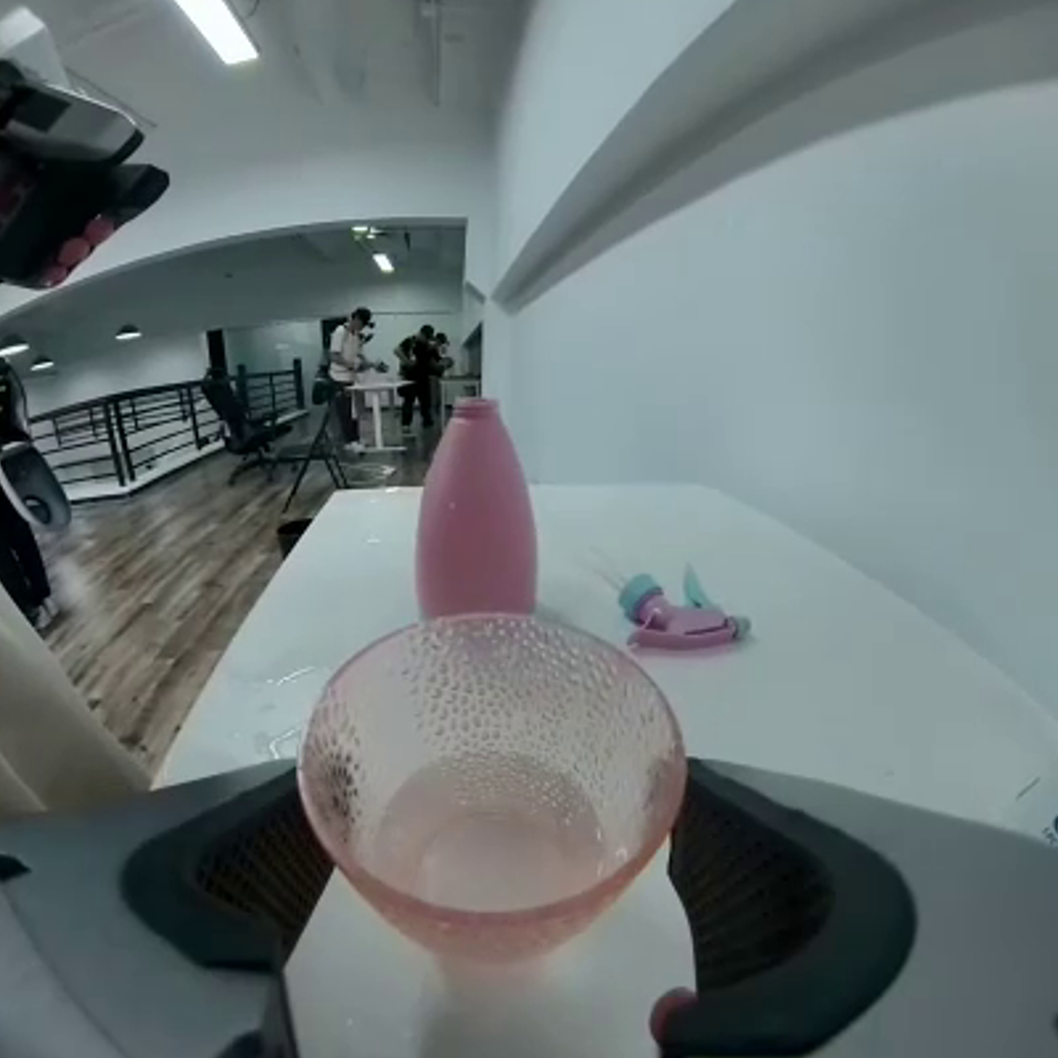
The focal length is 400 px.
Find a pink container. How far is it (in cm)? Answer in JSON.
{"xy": [474, 514], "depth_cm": 22.6}
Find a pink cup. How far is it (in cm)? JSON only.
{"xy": [490, 784], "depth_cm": 10.4}
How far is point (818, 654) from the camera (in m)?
0.24
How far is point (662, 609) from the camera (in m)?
0.27
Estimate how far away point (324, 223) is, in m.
2.34
